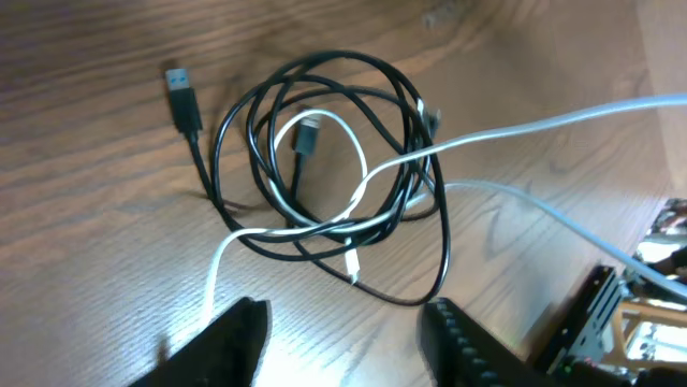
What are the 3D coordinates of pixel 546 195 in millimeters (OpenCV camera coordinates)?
(268, 1, 463)

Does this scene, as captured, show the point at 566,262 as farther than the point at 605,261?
No

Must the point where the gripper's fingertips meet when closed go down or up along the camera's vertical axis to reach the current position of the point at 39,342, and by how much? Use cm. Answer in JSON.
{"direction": "down", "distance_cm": 4.7}

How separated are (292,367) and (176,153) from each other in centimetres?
18.0

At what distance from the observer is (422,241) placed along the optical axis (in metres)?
0.34

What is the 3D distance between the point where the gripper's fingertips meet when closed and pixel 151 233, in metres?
0.17

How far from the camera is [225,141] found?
0.24m

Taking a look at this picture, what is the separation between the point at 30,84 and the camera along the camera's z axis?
0.616 feet

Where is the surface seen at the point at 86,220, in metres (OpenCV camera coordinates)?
(-0.151, 0.016, 0.201)

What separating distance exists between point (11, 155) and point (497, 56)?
443 millimetres

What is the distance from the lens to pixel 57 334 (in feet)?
0.64

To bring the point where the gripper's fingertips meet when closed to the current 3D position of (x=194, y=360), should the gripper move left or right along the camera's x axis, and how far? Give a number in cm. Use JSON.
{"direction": "left", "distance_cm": 2.6}

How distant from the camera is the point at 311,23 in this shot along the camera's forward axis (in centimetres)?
27.9

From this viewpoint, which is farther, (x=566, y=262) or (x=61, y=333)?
(x=566, y=262)

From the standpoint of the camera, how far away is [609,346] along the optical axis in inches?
19.82

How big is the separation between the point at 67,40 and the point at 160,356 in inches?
7.74

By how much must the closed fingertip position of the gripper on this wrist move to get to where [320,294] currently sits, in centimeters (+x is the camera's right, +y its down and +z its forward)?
(-2.0, 4.7, 18.7)

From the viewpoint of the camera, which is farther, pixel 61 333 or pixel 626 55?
pixel 626 55

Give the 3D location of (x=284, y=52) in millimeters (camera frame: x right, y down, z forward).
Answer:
(-47, -109, 266)

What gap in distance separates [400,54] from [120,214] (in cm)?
26.5

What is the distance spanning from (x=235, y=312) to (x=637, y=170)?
0.78 m

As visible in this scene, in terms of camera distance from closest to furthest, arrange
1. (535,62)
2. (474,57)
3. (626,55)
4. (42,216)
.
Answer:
(42,216) < (474,57) < (535,62) < (626,55)

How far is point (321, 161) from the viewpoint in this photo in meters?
0.28

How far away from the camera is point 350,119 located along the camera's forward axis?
298mm

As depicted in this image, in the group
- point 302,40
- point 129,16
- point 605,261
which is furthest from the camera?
point 605,261

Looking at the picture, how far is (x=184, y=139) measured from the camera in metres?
0.23

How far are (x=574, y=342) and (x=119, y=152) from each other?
540 millimetres
